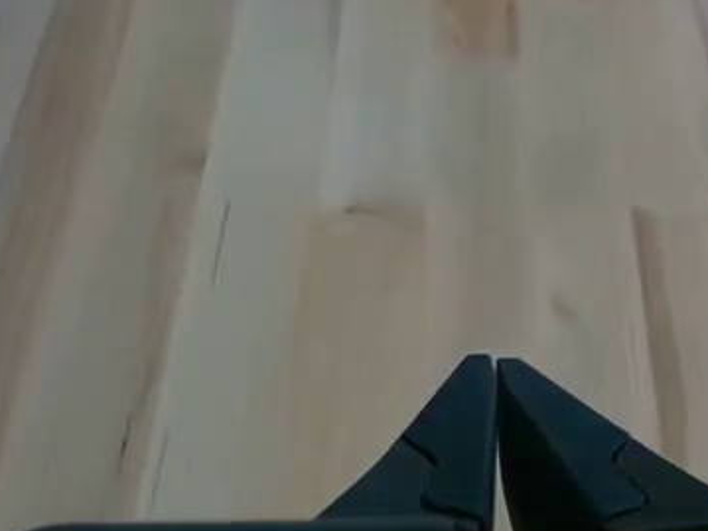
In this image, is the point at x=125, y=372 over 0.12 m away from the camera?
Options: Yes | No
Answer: Yes
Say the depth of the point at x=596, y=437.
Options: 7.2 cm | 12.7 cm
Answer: 7.2 cm
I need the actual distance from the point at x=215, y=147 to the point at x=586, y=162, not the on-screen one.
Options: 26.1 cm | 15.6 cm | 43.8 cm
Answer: 15.6 cm
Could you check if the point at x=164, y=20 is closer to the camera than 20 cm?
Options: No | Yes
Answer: No
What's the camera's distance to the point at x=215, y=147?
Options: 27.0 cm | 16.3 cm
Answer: 27.0 cm
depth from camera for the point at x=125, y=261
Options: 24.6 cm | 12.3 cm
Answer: 24.6 cm
